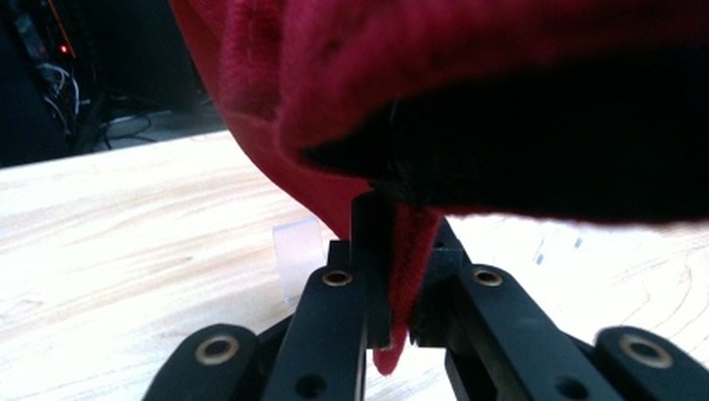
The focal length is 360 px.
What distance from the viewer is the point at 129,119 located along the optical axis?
151.2 centimetres

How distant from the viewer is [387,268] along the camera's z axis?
82 millimetres

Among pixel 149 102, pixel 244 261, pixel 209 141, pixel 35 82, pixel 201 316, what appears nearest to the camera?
pixel 201 316

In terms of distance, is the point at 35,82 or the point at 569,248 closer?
the point at 569,248

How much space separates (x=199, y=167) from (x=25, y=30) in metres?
1.296

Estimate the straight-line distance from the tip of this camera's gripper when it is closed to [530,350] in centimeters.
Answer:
6.3

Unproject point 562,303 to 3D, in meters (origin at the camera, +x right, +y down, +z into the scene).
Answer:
(0.144, 0.070, 0.250)

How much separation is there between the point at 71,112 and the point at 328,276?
1.609 metres

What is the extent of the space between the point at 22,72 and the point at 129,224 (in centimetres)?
113.7

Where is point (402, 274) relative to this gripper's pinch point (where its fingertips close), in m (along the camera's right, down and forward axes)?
(0.001, 0.010, -0.035)

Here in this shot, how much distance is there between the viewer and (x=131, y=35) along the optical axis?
1.282 metres

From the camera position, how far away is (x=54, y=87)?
1.245m

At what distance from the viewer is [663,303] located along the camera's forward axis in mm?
253

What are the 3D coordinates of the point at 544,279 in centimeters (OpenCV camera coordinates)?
(13.7, 5.6, 26.2)

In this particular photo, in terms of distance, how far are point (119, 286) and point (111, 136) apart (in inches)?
57.29

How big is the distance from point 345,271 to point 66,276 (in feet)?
0.872

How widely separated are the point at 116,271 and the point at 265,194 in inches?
4.95

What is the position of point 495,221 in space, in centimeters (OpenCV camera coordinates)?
(11.7, 1.6, 30.3)

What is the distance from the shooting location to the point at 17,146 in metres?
1.059

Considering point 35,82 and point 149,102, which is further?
point 149,102

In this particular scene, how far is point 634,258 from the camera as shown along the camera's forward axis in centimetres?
28.4

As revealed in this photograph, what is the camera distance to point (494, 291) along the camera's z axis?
70mm

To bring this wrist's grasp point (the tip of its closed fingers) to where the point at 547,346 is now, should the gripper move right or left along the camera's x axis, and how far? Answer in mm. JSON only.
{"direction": "right", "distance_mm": 20}

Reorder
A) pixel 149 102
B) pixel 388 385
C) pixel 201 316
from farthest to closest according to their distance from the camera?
1. pixel 149 102
2. pixel 201 316
3. pixel 388 385

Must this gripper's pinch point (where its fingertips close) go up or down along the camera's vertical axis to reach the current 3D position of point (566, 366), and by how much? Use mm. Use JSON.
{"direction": "down", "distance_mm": 18}

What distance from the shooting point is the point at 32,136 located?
107.7 centimetres

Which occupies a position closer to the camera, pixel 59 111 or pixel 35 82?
pixel 35 82
